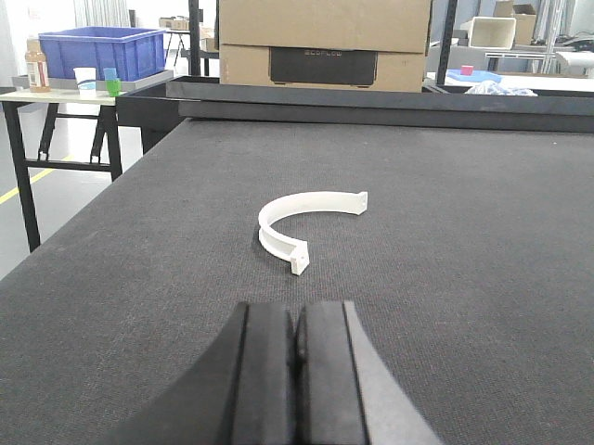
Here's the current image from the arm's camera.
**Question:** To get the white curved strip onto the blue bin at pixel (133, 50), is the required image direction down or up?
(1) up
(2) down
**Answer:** (1) up

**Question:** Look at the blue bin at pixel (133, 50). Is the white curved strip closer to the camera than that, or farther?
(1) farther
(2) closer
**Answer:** (2) closer

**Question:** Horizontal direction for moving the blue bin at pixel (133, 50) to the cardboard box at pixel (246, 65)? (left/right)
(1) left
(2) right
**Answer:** (2) right

